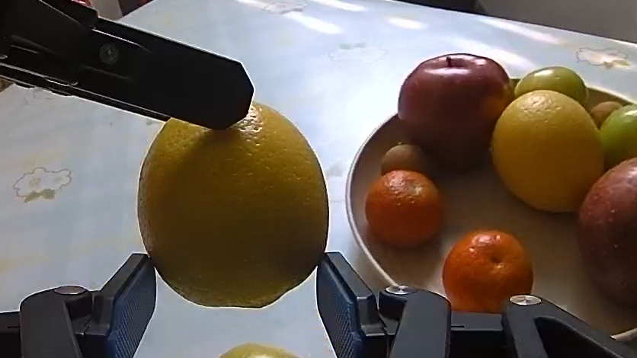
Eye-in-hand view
**If I'm looking through this camera, how far away is the plate?
1. 5 in
2. 11 in**
2. 11 in

**the fruit at (234, 208), width
1. 3 in
2. 2 in
3. 4 in
4. 1 in**
2. 2 in

**Which is the more distant of the fruit at (234, 208) and the red apple at (454, 97)?
1. the red apple
2. the fruit**
1. the red apple

**How far is the plate at (475, 197) located from the fruit at (234, 208)?
1. 5 in
2. 8 in**
2. 8 in

